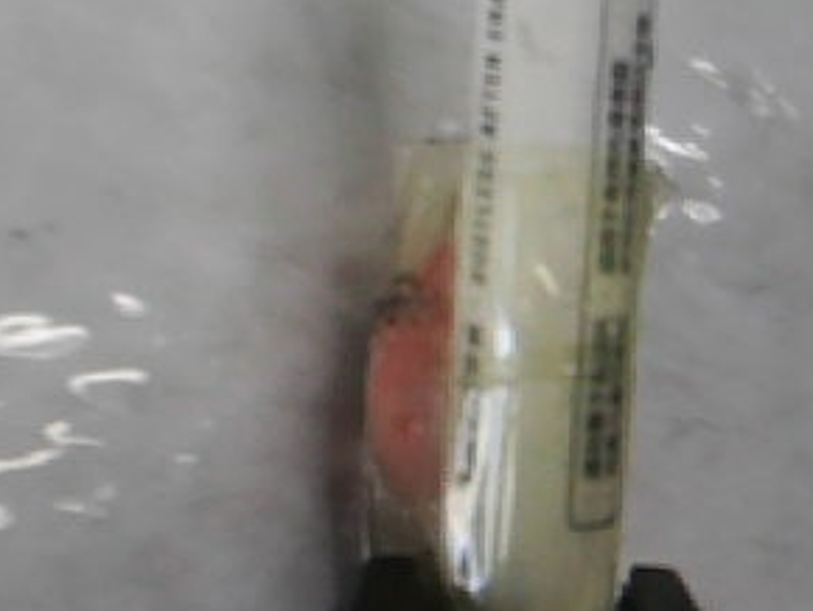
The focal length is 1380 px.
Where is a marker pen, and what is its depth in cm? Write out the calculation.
Position in the image: (553, 211)
Edges: (454, 323), (635, 334)
Size in the image = √((635 - 454)² + (334 - 323)²) = 181 px
Physical size ≈ 1.3 cm
Depth = focal length · physical size / size in the image = 1380 · 1.3 / 181 = 9.9 cm
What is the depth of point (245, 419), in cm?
12.6
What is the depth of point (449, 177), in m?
0.14
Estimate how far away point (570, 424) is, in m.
0.10
